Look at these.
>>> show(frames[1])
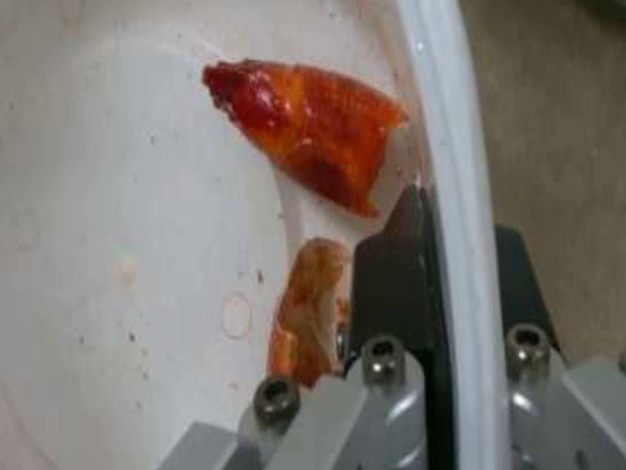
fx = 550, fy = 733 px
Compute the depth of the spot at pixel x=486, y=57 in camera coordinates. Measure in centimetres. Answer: 67.3
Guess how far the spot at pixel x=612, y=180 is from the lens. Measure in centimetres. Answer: 61.8
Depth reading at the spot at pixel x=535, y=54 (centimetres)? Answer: 65.0
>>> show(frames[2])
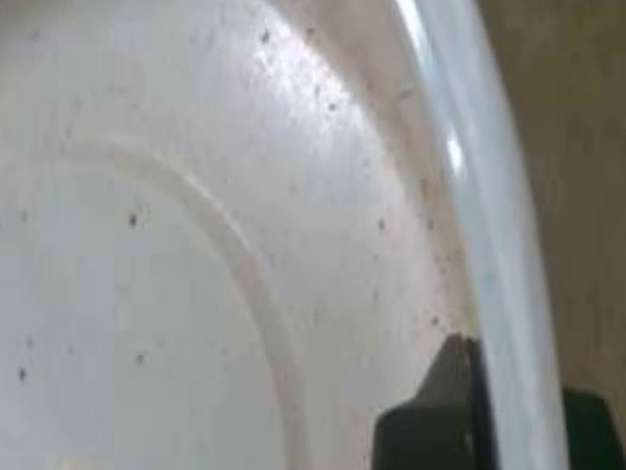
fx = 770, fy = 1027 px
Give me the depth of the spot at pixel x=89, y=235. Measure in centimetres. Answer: 20.0
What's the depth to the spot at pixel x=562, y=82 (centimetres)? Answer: 62.6
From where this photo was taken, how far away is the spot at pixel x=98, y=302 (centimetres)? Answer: 19.8
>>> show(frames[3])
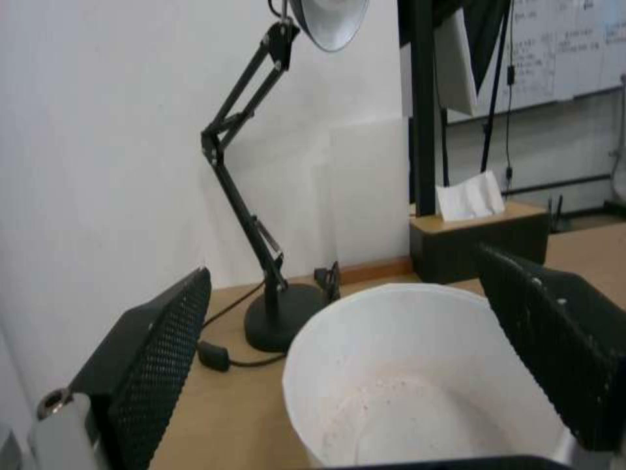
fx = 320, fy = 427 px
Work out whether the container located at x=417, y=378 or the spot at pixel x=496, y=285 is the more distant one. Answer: container located at x=417, y=378
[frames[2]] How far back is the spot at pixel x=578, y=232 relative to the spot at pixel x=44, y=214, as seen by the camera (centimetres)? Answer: 42.8
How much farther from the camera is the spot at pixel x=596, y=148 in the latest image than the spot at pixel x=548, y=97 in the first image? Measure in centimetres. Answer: 175.8
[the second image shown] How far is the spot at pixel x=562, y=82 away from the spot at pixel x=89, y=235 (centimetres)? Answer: 50.9
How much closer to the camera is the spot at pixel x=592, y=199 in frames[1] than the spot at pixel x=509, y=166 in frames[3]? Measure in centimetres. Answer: 185.3
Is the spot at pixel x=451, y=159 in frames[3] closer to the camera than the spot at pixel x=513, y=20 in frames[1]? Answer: No.
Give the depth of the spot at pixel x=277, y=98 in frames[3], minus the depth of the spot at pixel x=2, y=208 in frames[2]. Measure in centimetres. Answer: 41.8
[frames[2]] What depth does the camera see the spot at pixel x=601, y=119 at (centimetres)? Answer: 61.5
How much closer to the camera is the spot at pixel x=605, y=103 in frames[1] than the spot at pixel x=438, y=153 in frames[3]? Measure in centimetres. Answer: 187.0
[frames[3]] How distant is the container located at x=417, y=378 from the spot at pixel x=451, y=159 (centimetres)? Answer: 240.2
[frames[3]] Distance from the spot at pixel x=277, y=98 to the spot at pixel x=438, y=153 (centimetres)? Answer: 216.2
